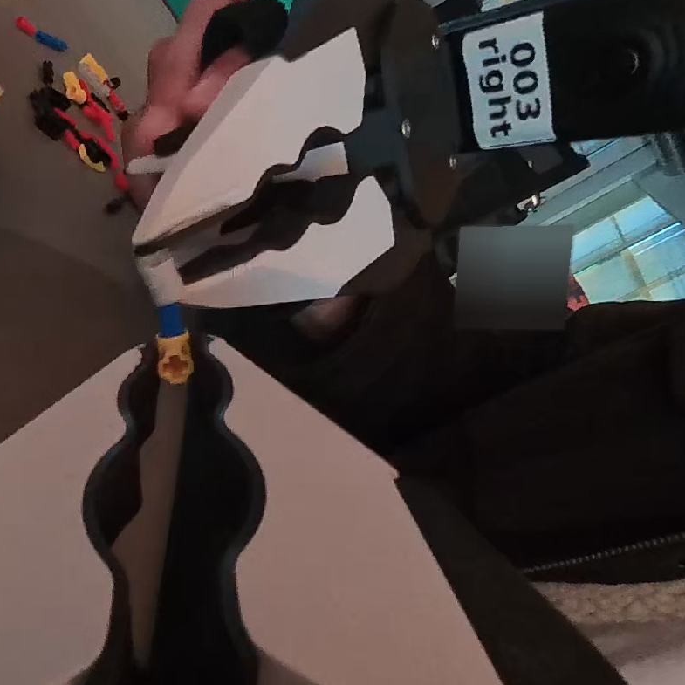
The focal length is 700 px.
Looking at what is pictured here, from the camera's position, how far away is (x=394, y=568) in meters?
0.083

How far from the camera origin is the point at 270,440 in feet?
0.335

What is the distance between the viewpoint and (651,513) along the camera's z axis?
1.090ft

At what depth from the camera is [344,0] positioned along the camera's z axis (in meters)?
0.210

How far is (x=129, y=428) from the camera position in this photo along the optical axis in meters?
0.099

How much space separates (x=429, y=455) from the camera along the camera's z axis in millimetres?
397

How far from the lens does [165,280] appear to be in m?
0.139
